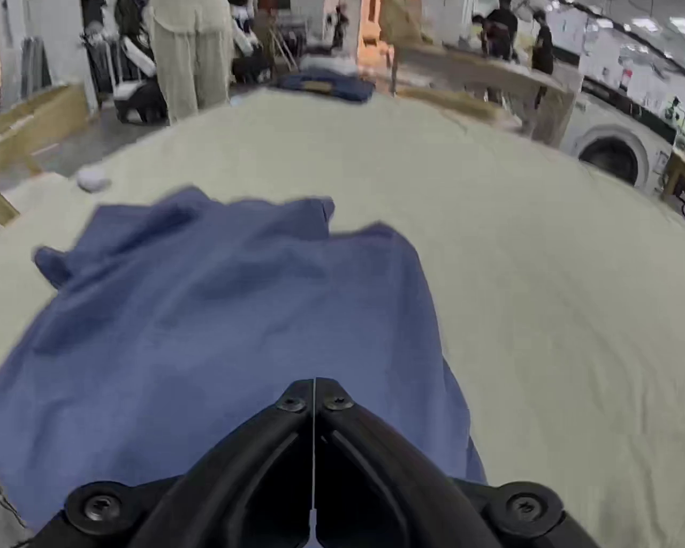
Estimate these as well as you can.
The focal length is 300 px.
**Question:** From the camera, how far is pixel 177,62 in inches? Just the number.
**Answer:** 35.9

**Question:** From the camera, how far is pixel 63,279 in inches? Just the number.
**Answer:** 8.2

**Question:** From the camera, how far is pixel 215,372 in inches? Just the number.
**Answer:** 6.7

